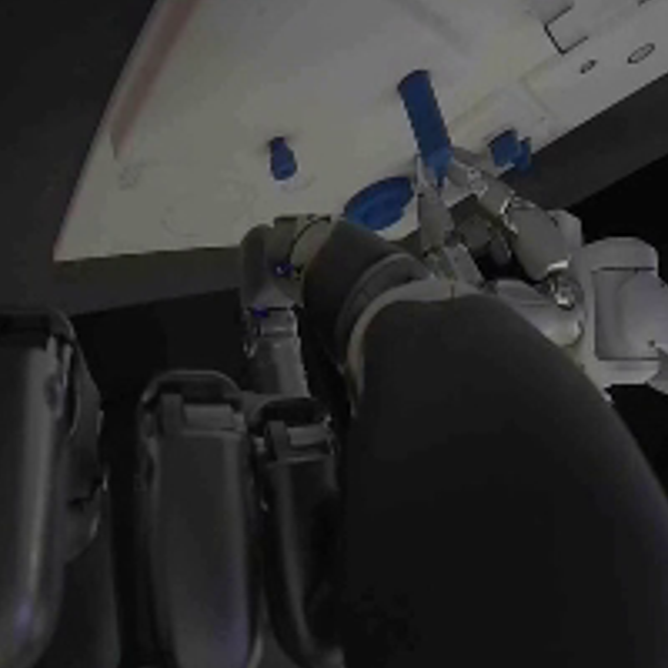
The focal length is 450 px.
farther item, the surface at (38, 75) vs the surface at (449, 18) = surface at (449, 18)
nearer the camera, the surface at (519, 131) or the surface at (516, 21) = surface at (516, 21)
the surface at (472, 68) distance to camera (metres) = 0.23
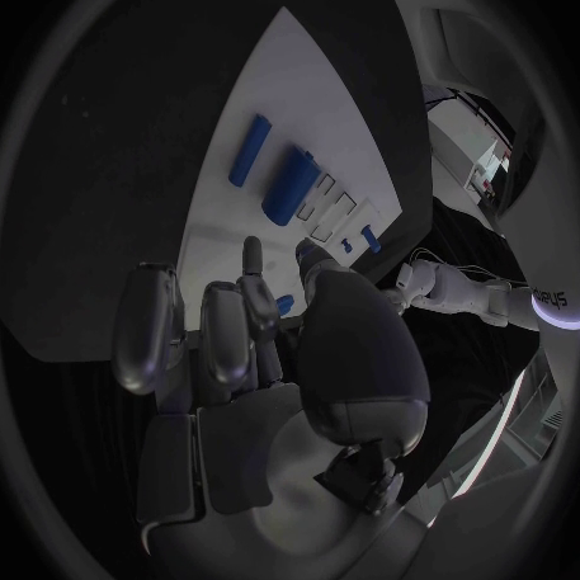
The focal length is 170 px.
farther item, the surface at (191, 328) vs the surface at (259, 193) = surface at (191, 328)
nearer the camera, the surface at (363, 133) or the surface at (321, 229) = surface at (363, 133)
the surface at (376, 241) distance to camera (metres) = 0.28
